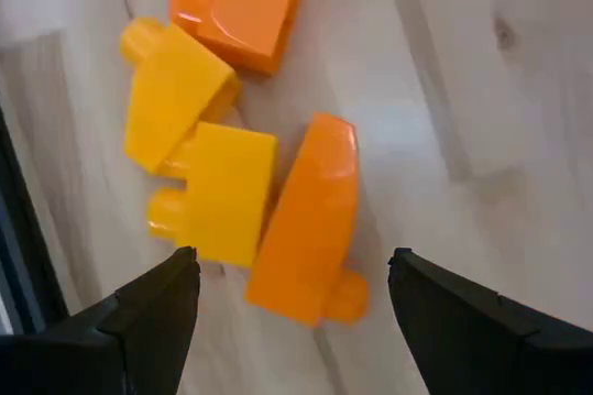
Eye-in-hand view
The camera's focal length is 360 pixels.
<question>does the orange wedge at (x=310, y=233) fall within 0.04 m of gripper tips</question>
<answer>no</answer>
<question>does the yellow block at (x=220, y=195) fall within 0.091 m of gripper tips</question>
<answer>yes</answer>
